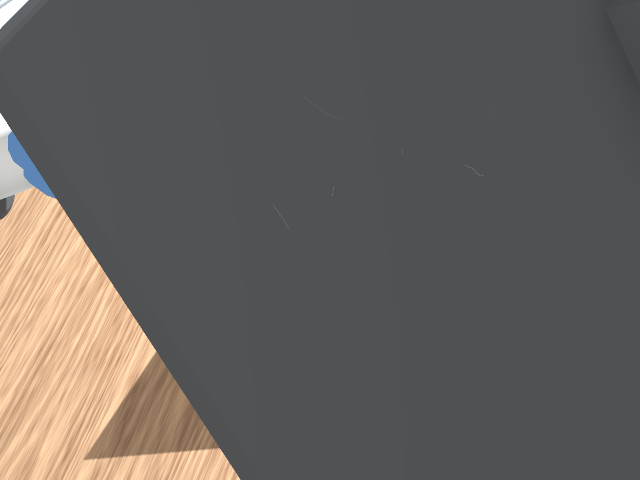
* **sensor-to-point at x=583, y=5 distance:** 25.3 inches
* **the point at x=125, y=329 distance from viewpoint:** 49.7 inches
* **the point at x=125, y=329 → the point at x=228, y=150 length:** 31.3 inches
* **farther from viewpoint the point at x=582, y=450 vs the point at x=104, y=151:** the point at x=582, y=450
* **farther from viewpoint the point at x=228, y=150 vs the point at x=550, y=104:** the point at x=550, y=104
* **the point at x=368, y=133 distance to camera:** 20.9 inches
